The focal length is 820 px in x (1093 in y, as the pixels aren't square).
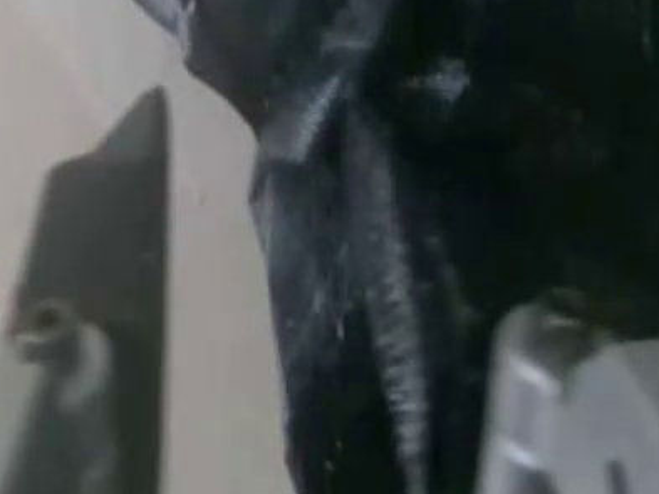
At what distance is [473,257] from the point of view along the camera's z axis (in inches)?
4.12

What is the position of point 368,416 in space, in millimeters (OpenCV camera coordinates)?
(4, 16, 106)

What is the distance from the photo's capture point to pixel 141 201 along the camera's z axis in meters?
0.108

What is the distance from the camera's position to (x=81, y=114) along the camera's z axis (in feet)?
0.659

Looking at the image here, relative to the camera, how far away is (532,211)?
106 millimetres

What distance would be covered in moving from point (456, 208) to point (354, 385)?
2.1 cm

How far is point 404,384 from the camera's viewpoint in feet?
0.333

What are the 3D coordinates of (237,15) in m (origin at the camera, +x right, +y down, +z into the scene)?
(-0.013, -0.023, 0.109)

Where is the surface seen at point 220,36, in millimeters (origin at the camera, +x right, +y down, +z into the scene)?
(-15, -22, 111)

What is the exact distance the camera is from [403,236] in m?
0.102

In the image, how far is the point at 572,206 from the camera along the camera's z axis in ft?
0.343

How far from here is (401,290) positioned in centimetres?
10.1

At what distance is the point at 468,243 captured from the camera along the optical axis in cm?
10.5
